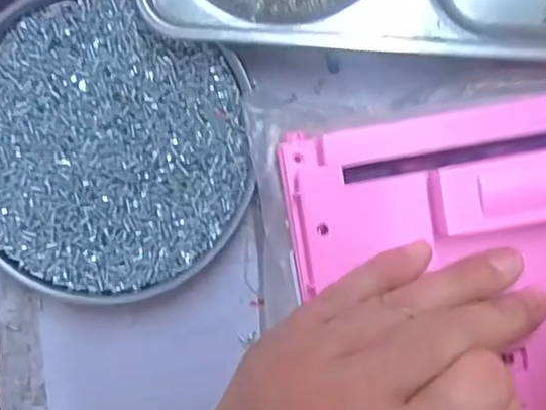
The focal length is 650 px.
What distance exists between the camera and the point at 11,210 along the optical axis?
11.29 inches

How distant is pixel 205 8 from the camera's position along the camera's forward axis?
10.69 inches

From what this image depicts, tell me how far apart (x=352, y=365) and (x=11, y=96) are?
19.4cm

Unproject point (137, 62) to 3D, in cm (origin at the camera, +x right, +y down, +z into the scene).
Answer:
(-6.0, -6.3, 29.1)

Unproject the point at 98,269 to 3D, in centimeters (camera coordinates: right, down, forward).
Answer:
(-7.9, 2.9, 28.9)

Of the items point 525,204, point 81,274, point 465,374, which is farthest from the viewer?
point 81,274

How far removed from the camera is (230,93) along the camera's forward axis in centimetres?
28.5

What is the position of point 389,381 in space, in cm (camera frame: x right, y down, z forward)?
(3.5, 5.4, 19.8)

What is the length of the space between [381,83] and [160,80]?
9.9cm

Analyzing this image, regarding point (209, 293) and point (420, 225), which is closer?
point (420, 225)

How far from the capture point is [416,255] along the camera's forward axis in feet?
0.77

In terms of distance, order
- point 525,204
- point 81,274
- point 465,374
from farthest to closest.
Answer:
point 81,274, point 525,204, point 465,374

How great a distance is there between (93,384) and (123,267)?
6.5cm

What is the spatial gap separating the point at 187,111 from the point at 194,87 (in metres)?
0.01

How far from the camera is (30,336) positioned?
305 mm

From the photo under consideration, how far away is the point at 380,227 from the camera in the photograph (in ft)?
0.80

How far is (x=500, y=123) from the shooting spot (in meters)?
0.25

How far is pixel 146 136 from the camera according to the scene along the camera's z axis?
0.29m

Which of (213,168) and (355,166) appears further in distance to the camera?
(213,168)

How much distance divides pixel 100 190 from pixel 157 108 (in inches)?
1.76

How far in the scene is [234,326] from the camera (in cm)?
30.6

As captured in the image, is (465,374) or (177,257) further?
(177,257)

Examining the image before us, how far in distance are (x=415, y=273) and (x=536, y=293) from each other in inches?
1.74
